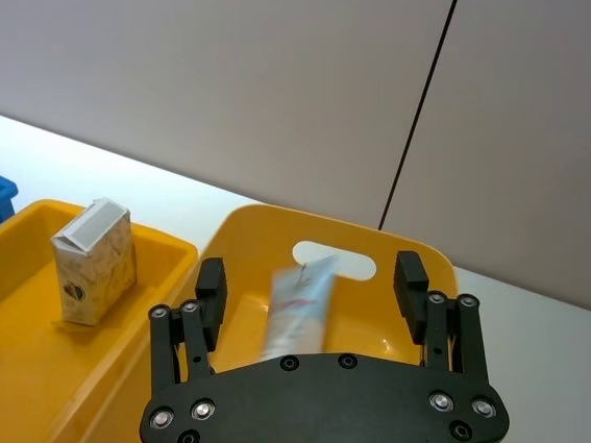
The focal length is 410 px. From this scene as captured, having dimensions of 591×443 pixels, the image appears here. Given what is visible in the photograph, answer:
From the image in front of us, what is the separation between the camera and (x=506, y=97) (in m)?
0.422

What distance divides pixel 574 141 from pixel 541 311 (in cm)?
20.5

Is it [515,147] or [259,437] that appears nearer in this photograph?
[259,437]

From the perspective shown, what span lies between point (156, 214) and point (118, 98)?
7.42 inches

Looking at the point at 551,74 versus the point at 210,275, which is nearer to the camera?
the point at 210,275

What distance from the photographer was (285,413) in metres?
0.105

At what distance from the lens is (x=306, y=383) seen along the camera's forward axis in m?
0.113

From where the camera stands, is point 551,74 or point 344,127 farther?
point 344,127

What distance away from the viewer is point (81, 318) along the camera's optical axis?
1.208ft

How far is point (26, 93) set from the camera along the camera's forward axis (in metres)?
0.636

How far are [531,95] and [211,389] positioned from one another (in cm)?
43.4

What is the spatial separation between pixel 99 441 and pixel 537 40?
1.542 feet

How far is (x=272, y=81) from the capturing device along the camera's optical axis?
1.626ft

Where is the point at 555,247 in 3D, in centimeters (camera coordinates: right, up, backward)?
(31.3, -3.1, -49.2)

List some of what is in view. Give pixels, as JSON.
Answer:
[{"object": "tube", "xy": [298, 305]}]

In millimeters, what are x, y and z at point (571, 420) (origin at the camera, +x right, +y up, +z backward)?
(259, -187, -379)

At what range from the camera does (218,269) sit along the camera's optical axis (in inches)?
6.80

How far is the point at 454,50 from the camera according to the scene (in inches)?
16.29
